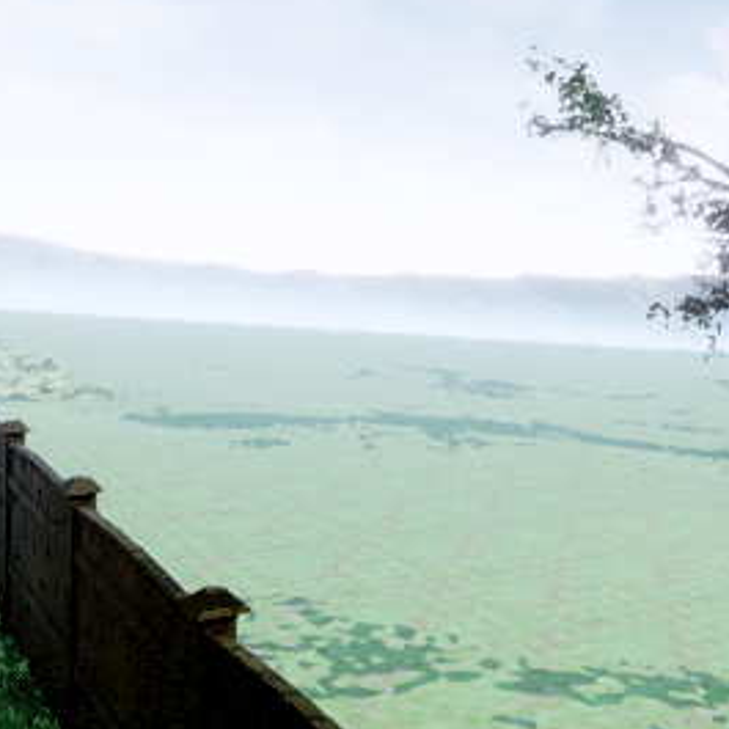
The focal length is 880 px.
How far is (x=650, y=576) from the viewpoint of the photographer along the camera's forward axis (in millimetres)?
14573

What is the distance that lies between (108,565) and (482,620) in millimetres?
6333

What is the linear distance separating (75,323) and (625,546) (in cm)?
6747

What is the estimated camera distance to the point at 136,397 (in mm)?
34329

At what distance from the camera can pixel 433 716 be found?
366 inches

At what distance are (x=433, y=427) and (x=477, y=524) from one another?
42.9 feet

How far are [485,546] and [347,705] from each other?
696 cm

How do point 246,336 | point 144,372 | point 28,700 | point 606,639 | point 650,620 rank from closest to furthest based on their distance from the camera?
point 28,700 < point 606,639 < point 650,620 < point 144,372 < point 246,336

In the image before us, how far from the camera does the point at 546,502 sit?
65.6ft

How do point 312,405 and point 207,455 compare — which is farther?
point 312,405

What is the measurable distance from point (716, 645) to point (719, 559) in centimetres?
467

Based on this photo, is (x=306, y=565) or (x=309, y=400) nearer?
(x=306, y=565)

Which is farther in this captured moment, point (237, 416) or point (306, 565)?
point (237, 416)

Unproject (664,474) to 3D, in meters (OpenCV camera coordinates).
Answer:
(8.83, 3.25, 24.46)

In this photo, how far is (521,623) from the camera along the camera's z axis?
1215 centimetres

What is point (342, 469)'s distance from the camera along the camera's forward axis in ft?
73.8

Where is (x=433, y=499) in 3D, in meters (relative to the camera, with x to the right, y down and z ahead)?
(1.66, 3.09, 19.68)

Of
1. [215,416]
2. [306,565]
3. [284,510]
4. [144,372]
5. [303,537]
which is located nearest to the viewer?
[306,565]

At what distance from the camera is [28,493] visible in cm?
1031

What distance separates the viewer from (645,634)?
1186 cm

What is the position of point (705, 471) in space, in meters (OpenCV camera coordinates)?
(10.55, 3.33, 25.55)

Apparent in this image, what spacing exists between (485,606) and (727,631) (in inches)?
142

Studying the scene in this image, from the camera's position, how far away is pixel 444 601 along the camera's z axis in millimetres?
12982
